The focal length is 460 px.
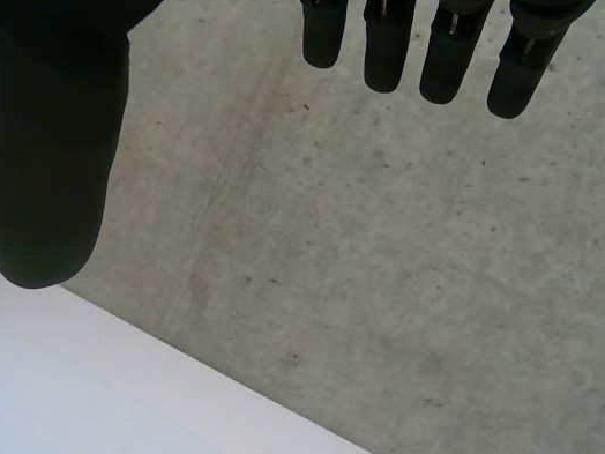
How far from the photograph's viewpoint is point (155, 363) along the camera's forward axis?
2.120 ft

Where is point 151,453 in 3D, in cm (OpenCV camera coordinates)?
(-15.4, 23.1, 45.7)

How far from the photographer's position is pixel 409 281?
25.43 inches

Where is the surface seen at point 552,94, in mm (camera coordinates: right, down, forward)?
(335, -178, 607)

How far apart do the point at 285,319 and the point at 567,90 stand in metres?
0.503

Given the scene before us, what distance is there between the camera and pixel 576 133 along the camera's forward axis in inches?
23.64

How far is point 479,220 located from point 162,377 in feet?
1.592

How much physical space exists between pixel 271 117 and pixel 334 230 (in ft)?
0.638

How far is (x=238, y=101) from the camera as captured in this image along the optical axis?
700 mm

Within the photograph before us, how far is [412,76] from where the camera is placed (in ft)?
2.116

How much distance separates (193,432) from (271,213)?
319 mm

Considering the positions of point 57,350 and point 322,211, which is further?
point 322,211

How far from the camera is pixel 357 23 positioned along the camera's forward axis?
2.172ft

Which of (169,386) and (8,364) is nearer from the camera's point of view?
(8,364)

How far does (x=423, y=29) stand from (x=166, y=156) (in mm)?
428

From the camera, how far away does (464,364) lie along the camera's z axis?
0.630 m

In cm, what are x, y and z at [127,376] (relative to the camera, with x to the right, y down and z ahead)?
(-22.5, 19.2, 58.0)

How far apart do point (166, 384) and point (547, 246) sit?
0.543m

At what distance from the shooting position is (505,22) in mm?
619

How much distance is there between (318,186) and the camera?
674mm

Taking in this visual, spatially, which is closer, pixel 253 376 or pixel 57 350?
pixel 57 350
